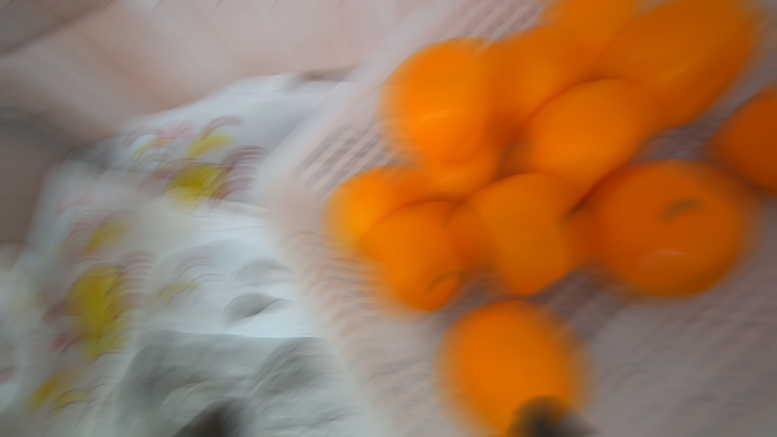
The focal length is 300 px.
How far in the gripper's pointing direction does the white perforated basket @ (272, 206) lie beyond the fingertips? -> Roughly 138 millimeters.
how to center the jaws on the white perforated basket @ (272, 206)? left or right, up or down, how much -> 79 millimeters left, 18 millimeters up.
